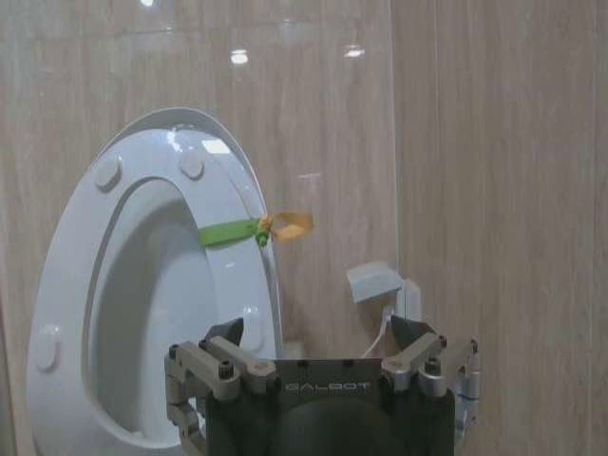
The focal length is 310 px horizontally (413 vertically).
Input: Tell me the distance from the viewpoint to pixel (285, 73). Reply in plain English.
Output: 74.9 cm, roughly.
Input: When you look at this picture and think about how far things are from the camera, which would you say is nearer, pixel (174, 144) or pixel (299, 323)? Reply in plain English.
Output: The nearer one is pixel (174, 144).
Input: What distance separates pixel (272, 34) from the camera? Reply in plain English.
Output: The depth is 75.1 cm.
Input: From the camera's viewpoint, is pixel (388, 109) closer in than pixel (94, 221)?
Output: No.
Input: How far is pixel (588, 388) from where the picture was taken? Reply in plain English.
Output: Depth: 30.4 cm.
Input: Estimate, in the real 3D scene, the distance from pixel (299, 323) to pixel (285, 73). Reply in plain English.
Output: approx 45.5 cm
